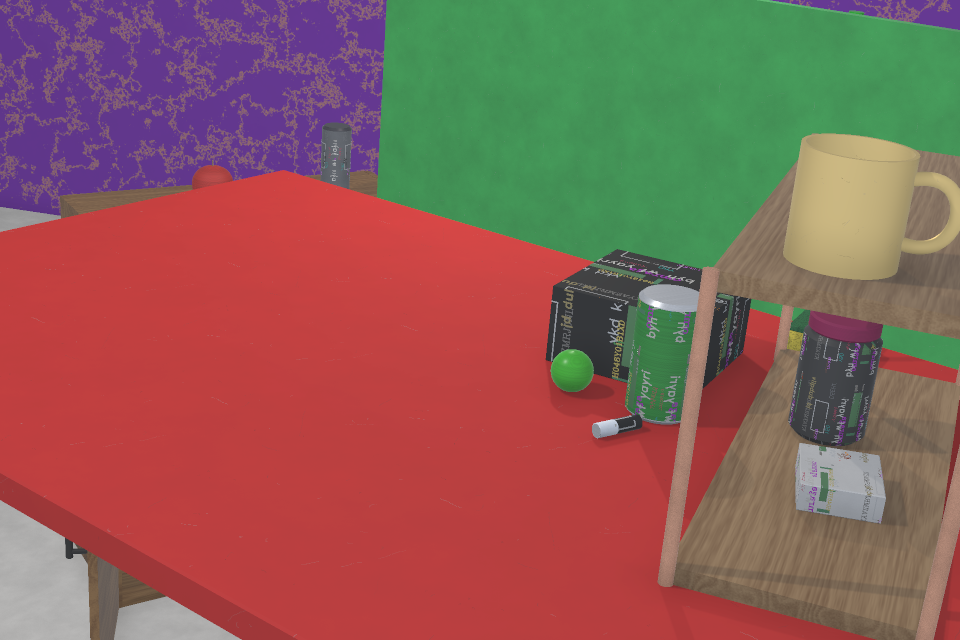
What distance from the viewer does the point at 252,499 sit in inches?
42.54

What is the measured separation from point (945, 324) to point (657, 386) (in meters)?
0.415

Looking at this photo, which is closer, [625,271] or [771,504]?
[771,504]

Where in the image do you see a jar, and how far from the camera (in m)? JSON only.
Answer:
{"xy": [835, 379], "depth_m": 1.196}

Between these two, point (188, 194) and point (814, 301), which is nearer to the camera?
point (814, 301)

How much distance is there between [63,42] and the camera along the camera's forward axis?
422.6 centimetres

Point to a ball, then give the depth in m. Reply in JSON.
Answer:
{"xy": [572, 370], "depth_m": 1.307}

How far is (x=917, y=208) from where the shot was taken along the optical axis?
3.671 feet

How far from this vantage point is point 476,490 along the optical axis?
112.4 centimetres

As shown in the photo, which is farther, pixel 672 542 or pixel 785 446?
pixel 785 446

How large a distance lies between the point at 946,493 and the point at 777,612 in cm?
28.9

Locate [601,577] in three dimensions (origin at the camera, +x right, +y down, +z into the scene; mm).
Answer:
(92, 195, 1010)

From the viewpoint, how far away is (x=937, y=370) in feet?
4.803

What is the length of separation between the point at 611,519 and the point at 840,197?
340 mm

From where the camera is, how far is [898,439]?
124.9cm

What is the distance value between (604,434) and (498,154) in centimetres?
92.2

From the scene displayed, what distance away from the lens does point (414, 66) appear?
2135mm

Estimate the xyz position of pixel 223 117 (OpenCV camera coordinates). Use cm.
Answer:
(-80.7, -63.7, 418.9)

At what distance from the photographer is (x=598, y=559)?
3.394 feet
